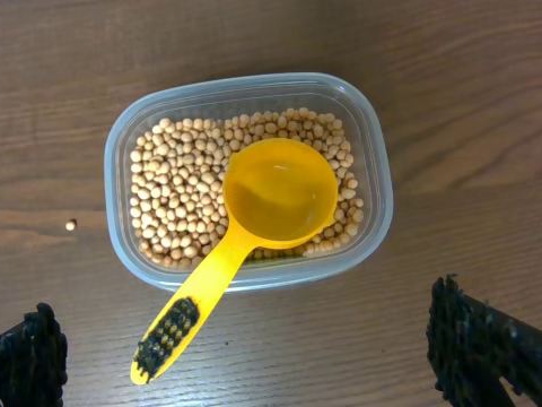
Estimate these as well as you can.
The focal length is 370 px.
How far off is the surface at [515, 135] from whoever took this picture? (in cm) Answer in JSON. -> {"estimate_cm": 29.6}
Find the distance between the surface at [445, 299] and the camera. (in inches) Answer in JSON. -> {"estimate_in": 3.7}
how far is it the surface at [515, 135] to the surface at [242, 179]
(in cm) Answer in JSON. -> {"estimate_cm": 22.1}
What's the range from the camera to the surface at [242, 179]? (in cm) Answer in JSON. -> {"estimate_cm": 21.6}
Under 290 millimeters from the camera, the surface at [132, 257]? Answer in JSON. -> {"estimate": true}
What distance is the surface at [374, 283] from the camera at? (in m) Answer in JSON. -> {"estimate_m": 0.274}
